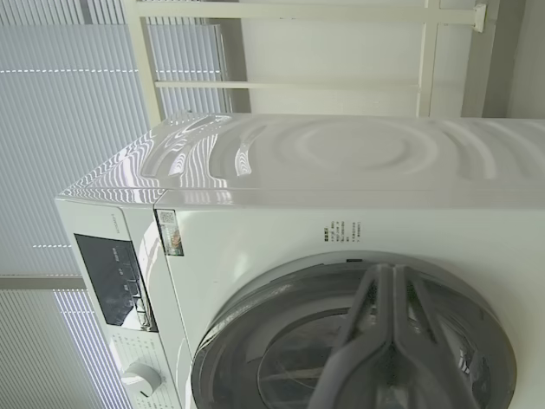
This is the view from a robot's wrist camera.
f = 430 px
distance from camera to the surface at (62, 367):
2.1 m
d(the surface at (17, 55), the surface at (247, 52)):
0.7 m
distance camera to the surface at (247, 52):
1.2 m
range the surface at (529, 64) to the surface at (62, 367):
2.2 m
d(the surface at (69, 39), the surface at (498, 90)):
1.3 m
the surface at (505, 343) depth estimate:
0.5 m
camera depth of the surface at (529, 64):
0.9 m
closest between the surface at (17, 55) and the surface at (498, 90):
The surface at (498, 90)
